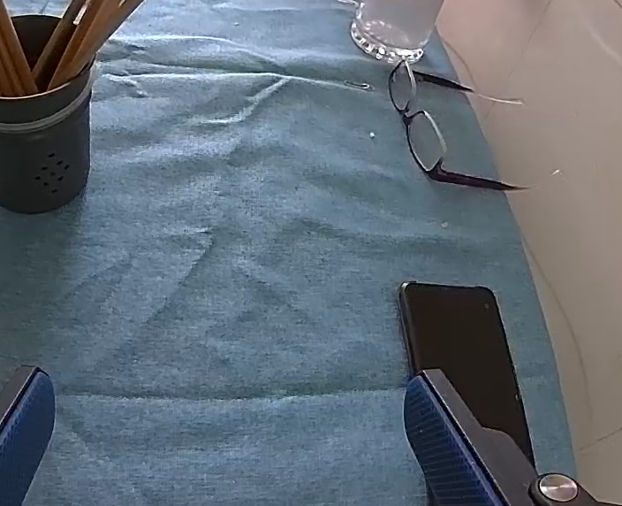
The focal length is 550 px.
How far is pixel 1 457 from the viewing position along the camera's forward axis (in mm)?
80

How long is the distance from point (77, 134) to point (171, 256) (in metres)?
0.093

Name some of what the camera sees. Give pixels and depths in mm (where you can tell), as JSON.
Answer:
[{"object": "black phone", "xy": [460, 343], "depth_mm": 336}, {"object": "glasses", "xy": [425, 135]}, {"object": "dark cup", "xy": [32, 140], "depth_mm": 258}]

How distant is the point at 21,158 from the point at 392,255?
0.246m

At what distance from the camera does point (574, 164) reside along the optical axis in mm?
534

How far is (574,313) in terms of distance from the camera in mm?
524

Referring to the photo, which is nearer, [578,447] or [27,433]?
[27,433]

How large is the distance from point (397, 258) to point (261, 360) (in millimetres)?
126

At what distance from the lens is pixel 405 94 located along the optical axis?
485 millimetres

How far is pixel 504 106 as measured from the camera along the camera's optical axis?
66.4cm

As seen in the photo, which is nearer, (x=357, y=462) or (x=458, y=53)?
(x=357, y=462)

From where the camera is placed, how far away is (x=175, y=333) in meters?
0.296

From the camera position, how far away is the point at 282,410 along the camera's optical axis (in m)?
0.288

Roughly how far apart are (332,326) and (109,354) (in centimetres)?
13.2

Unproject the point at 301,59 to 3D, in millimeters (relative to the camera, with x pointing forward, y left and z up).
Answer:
(472, 5, 175)

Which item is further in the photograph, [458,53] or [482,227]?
[458,53]

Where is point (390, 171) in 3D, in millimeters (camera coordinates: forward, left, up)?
(422, -64, 63)

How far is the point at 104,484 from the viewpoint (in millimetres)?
236
